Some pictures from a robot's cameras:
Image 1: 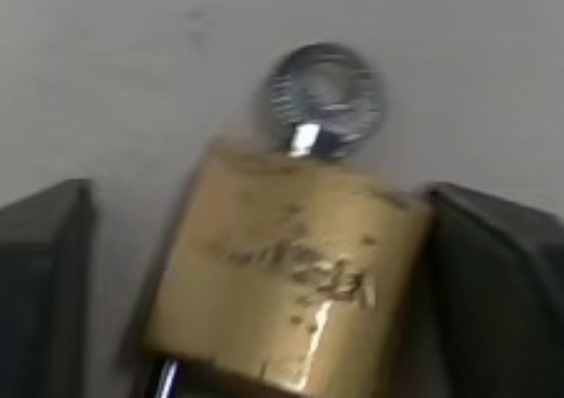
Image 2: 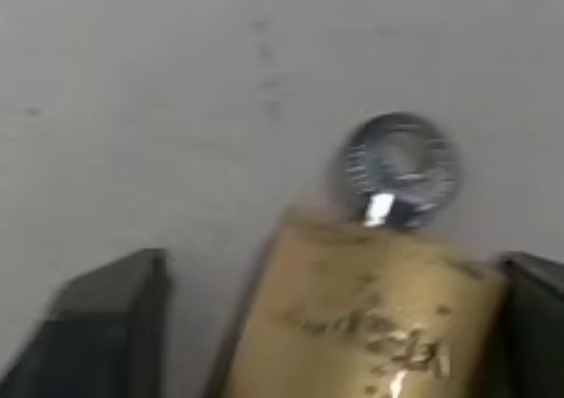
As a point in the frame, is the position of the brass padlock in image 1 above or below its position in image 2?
above
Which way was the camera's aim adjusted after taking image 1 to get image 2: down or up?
up
